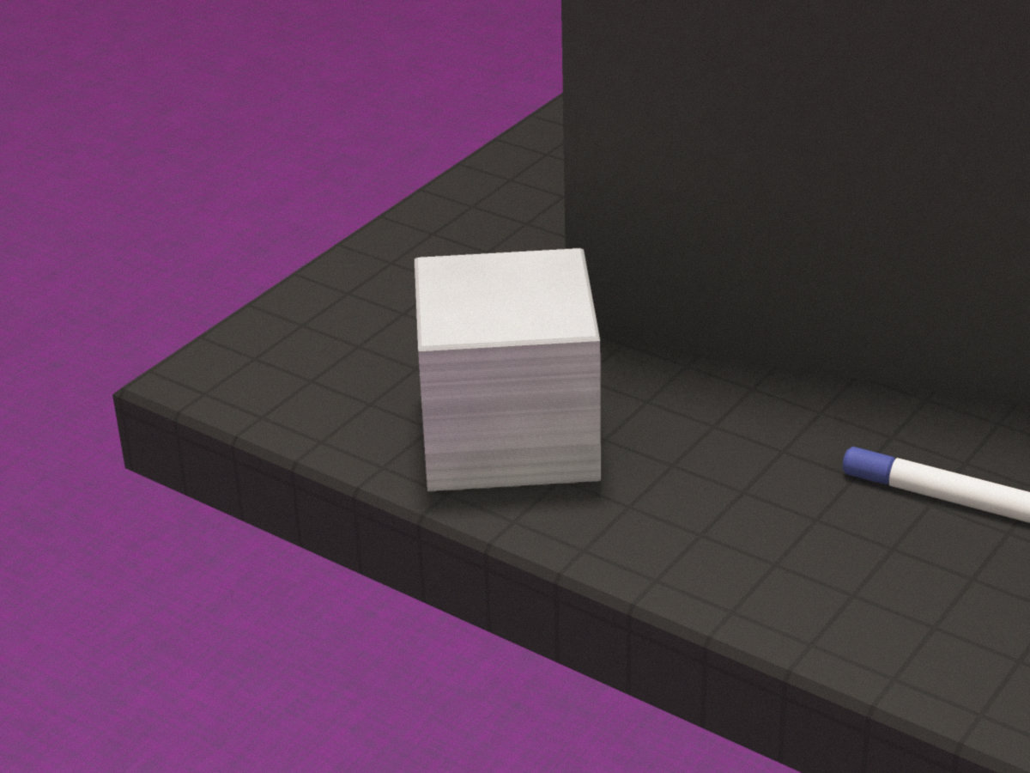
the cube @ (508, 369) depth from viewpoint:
498 mm
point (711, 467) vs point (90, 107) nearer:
Point (711, 467)
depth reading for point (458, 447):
511 mm
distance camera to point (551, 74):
2411 mm
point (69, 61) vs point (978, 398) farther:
Point (69, 61)
